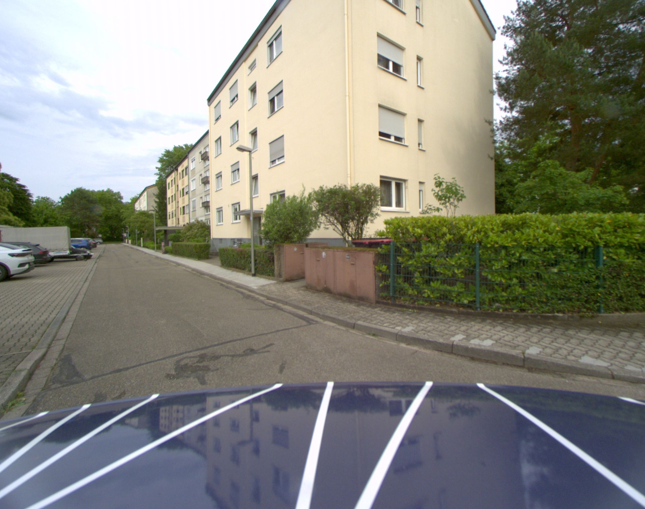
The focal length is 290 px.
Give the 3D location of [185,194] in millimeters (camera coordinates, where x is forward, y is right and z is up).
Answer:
(42648, -19912, 8777)

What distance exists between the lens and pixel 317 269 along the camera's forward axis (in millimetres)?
7252

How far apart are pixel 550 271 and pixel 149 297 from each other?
928cm

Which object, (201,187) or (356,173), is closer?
(356,173)

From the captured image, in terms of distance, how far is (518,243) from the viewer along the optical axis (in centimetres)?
462

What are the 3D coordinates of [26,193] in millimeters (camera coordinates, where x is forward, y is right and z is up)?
(45804, -45426, 9525)

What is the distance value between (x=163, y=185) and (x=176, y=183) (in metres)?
15.7

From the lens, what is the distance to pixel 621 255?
14.0 ft

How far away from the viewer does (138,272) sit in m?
14.0

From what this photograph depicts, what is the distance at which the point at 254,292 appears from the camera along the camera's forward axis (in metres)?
8.46

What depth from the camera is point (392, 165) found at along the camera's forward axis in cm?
1130

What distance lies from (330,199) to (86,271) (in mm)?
14932

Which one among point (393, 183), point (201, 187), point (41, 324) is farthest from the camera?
point (201, 187)

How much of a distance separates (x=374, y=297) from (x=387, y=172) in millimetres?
6884

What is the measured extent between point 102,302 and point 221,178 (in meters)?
17.0

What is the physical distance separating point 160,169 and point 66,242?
152ft

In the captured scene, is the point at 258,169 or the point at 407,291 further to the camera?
the point at 258,169

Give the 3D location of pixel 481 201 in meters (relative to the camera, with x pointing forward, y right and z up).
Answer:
(15.51, 8.66, 2.88)

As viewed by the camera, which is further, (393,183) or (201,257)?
(201,257)

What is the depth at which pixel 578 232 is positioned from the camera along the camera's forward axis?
4401 millimetres

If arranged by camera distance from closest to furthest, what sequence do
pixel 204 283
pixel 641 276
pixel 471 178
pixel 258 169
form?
pixel 641 276
pixel 204 283
pixel 471 178
pixel 258 169

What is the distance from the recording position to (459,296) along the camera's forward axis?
4905 millimetres

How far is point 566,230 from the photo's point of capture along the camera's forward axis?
432cm
